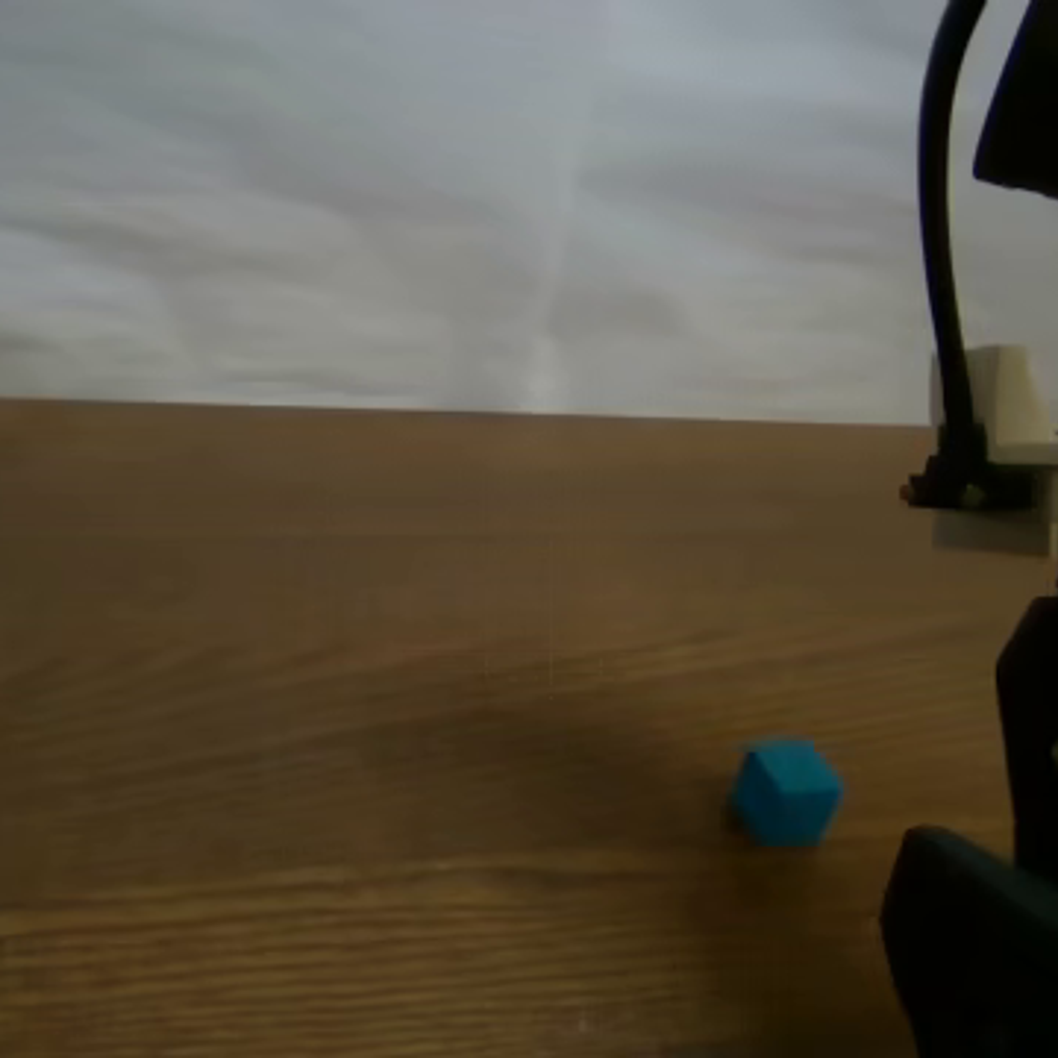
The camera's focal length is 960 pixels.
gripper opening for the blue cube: 3.8cm
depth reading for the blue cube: 34.2cm
